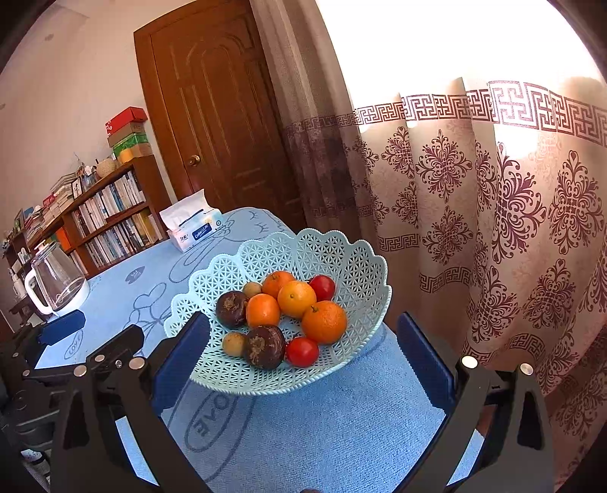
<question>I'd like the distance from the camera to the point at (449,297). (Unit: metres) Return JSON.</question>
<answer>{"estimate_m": 0.530}</answer>
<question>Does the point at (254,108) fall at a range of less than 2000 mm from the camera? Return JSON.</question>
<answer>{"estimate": true}</answer>
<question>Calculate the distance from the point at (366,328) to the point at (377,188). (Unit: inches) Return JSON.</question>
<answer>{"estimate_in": 21.6}</answer>
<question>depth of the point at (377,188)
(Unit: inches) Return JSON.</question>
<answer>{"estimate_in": 25.1}</answer>
